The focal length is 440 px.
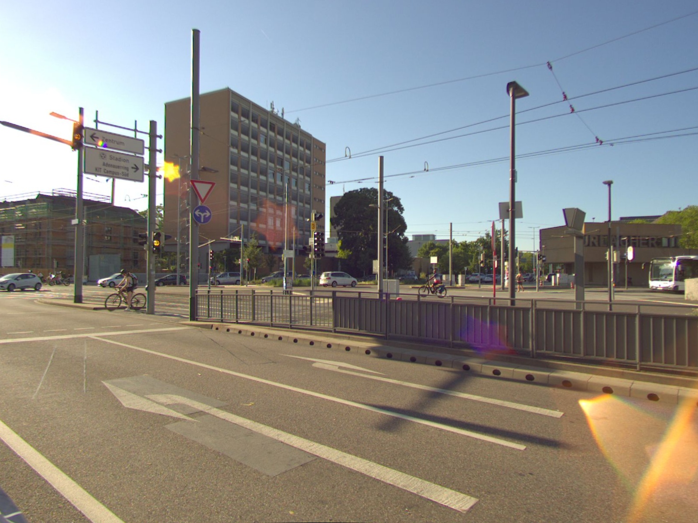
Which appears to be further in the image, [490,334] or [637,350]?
[490,334]

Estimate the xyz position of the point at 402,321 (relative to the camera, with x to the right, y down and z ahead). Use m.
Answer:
(1.08, 1.19, 8.91)

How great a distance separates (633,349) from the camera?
6.60m

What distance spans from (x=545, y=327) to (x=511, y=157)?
2.86m

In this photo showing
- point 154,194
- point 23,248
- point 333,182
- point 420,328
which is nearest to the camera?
point 420,328

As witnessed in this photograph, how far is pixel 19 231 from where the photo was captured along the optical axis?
67.0 metres

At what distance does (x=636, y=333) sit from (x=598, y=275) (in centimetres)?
5777

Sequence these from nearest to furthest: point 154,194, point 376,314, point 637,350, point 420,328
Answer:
point 637,350, point 420,328, point 376,314, point 154,194

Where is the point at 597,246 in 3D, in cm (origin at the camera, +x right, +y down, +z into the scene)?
(2989, -180, 5450)

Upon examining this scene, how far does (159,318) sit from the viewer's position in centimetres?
1416

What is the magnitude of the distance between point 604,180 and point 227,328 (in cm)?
1369

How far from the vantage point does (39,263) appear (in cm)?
6604

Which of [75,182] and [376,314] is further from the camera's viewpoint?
[75,182]

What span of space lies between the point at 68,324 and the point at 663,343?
1335 cm

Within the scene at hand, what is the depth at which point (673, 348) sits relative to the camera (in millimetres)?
6310

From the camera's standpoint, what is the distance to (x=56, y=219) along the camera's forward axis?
220 feet

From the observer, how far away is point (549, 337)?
23.7 ft

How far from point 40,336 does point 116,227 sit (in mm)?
75570

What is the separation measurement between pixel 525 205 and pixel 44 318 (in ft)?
45.8

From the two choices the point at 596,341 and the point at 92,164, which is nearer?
the point at 596,341

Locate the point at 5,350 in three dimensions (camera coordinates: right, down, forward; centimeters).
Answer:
(-625, 157, 757)

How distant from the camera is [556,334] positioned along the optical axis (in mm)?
7184

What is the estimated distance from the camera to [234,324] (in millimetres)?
11880
